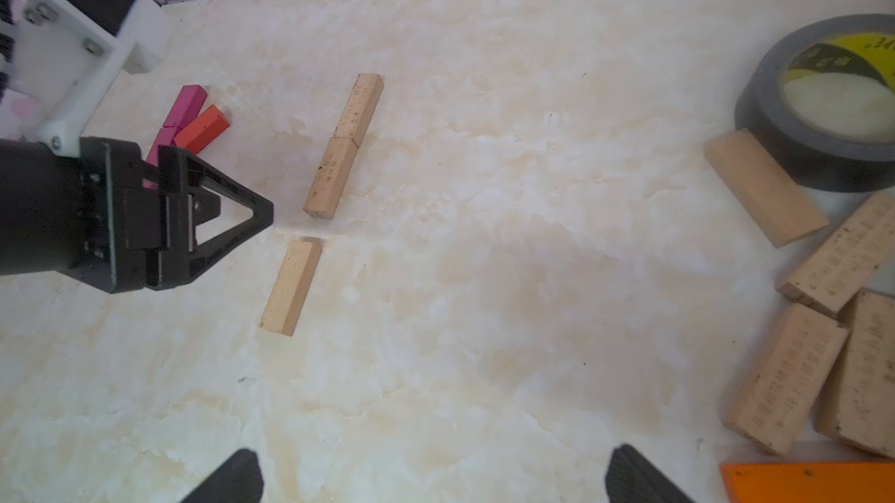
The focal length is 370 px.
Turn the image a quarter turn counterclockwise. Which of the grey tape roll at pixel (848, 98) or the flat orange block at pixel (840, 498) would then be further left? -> the grey tape roll
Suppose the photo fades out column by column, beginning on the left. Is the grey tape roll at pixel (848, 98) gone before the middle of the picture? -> no
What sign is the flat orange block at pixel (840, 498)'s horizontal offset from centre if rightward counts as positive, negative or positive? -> positive
